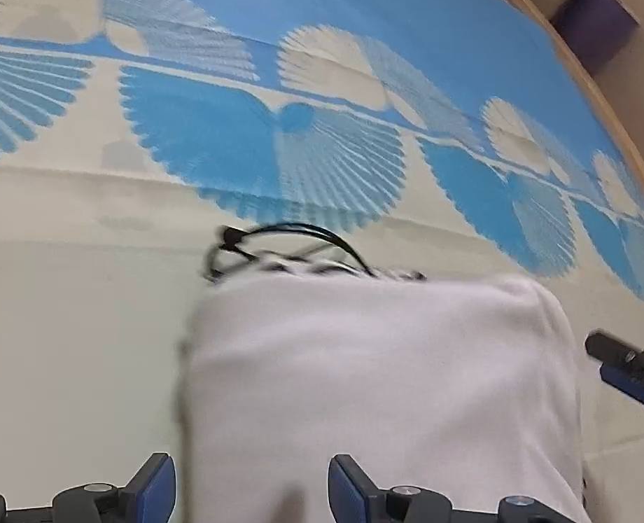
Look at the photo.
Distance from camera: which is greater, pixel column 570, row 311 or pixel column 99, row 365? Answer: pixel column 570, row 311
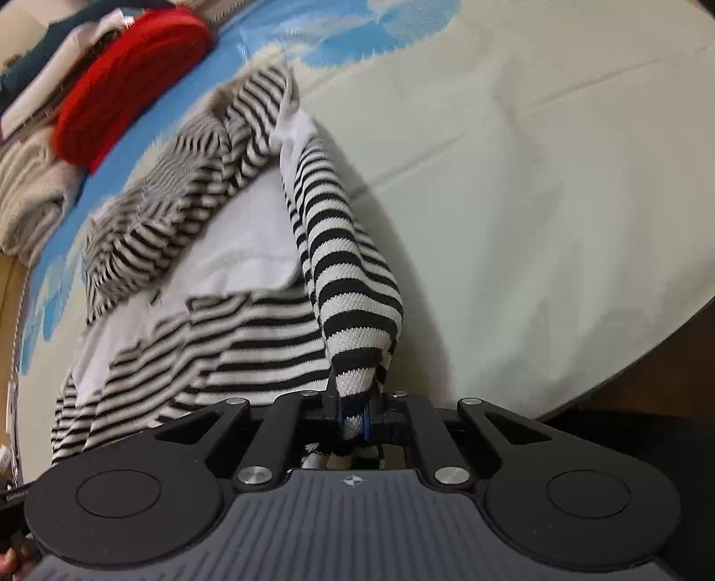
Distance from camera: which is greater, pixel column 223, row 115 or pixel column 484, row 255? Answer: pixel column 223, row 115
